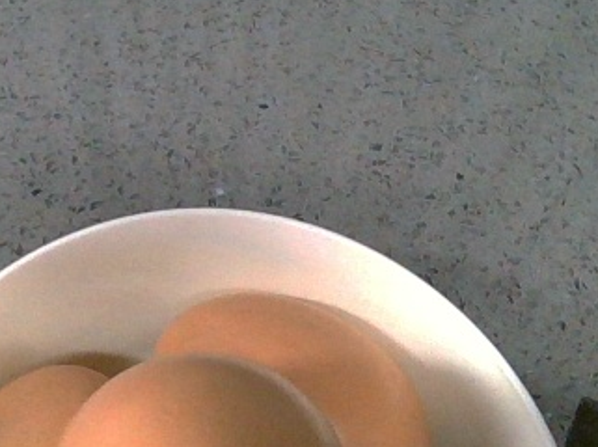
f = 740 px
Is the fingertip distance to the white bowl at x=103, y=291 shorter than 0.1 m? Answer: Yes
